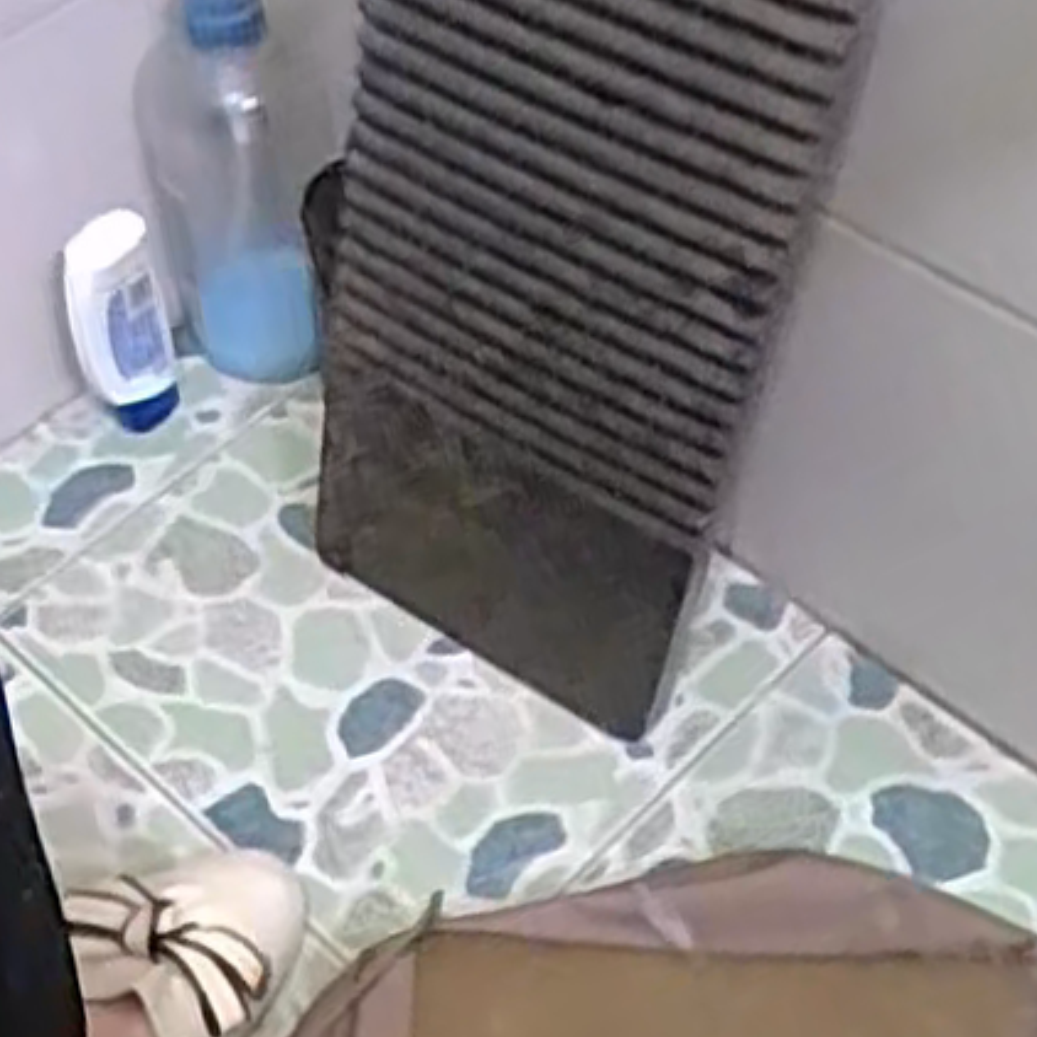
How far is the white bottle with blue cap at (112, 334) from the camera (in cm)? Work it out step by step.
Edge pixels: (94, 217), (142, 432)
Real size ≈ 11.1 cm
Apparent size = sqrt((142 - 94)^2 + (432 - 217)^2) = 220 px
Focal length ≈ 1720 px
Distance from the camera = focal length * real size / apparent size = 1720 * 11.1 / 220 = 86.8 cm
